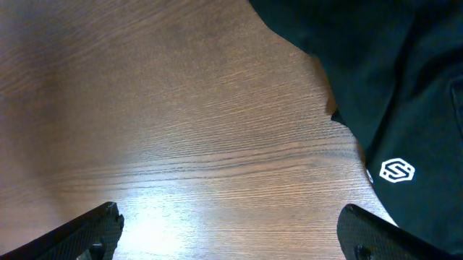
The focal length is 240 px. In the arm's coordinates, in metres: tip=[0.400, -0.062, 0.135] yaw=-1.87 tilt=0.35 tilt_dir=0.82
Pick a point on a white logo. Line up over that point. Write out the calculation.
White logo: pixel (398, 170)
Going straight down, the gripper lands at: (276, 126)
Gap right in the image ≈ 0.099 m
Gap up in the image ≈ -0.021 m
Image right, in the arm's axes = (cos(yaw), sin(yaw)) = (cos(-1.87), sin(-1.87)) = (-0.295, -0.956)
Image up, in the arm's axes = (-sin(yaw), cos(yaw)) = (0.956, -0.295)
Move = gap right × image right + gap up × image up = 0.099 × (-0.295, -0.956) + (-0.021) × (0.956, -0.295) = (-0.049, -0.088) m
Target = tip + move = (0.400, -0.062) + (-0.049, -0.088) = (0.351, -0.150) m
Length of the move = √((-0.049)² + (-0.088)²) = 0.101 m
Lined up before the move (within 0.02 m)? 0.101 ≥ 0.02, so no
